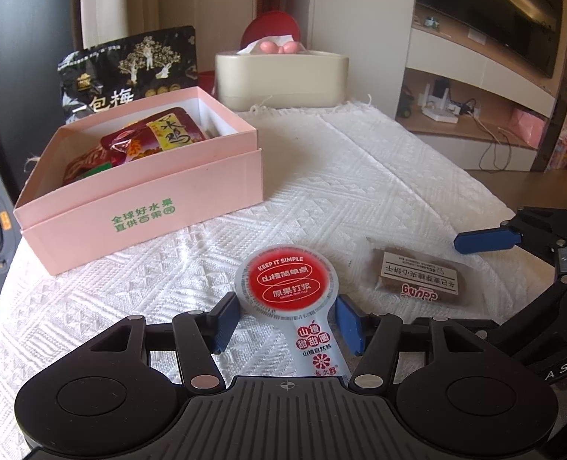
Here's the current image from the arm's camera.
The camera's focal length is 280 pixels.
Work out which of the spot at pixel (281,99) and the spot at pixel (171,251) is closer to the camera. spot at pixel (171,251)
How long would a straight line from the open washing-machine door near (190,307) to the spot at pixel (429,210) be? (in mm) Not visible.
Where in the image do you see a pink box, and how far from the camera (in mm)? (144,197), 179 mm
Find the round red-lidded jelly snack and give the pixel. (287,282)
